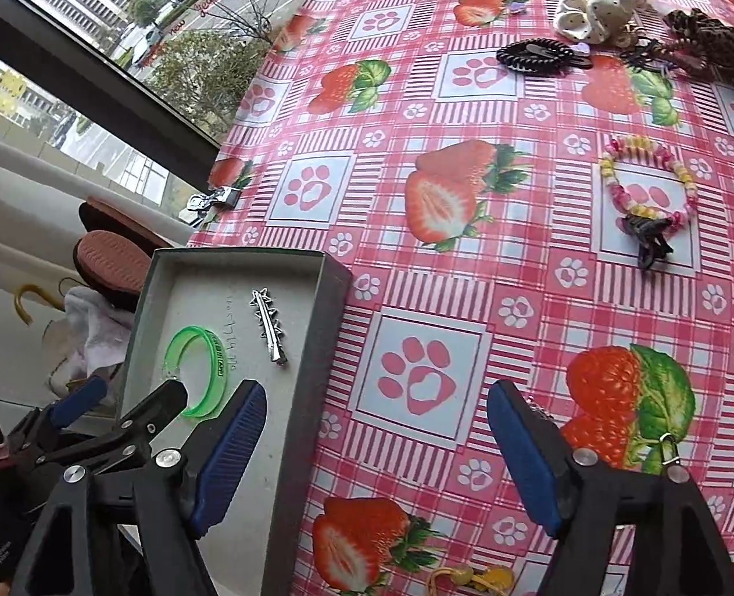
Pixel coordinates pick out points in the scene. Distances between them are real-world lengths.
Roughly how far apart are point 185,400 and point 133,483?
0.417 ft

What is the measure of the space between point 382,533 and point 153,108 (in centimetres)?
78.6

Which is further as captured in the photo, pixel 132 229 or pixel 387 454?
pixel 132 229

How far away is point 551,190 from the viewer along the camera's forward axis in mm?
198

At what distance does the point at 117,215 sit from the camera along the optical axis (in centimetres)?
52.6

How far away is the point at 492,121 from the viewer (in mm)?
227

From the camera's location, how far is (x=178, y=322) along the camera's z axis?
308 millimetres

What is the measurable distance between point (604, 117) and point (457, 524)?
28.6 centimetres

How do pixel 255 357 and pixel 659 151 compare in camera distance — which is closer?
pixel 659 151

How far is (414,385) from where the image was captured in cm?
20.3

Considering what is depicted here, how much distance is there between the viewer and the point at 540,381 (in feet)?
0.57

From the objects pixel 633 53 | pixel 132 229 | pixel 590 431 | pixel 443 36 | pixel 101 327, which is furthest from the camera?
pixel 132 229

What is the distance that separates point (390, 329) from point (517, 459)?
140 millimetres

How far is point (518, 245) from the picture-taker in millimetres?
198

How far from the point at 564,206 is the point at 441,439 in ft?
0.52

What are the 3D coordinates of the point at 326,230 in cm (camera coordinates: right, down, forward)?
(-3.0, -5.0, 26.5)

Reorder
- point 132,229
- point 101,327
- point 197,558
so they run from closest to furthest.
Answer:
point 197,558 → point 101,327 → point 132,229

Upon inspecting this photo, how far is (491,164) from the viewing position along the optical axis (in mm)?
219

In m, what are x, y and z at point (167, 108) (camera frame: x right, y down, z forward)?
(-0.428, -0.402, 0.598)

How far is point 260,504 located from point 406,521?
109mm

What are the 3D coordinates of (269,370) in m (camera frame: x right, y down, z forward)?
(-0.069, 0.052, 0.245)

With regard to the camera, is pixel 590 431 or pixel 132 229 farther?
pixel 132 229

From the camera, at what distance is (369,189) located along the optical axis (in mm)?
258
